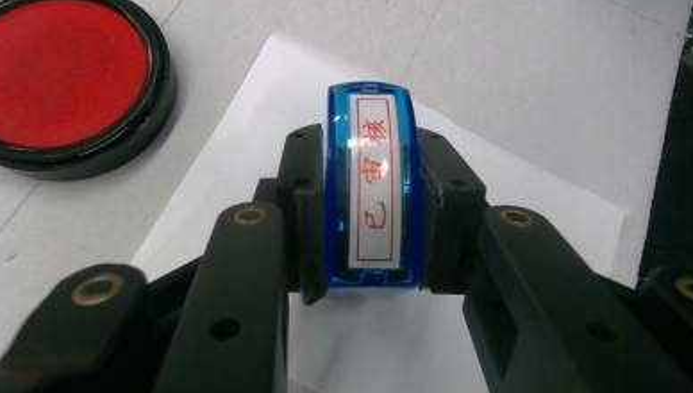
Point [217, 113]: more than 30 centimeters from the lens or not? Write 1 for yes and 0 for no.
0

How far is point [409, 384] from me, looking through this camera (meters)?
That's 0.120 meters.

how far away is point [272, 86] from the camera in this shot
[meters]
About 0.144 meters.

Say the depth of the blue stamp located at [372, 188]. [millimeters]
The depth is 94 millimeters.

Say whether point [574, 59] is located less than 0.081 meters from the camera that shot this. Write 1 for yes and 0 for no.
0

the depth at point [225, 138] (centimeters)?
Point [225, 138] sits about 13.5 centimeters away.

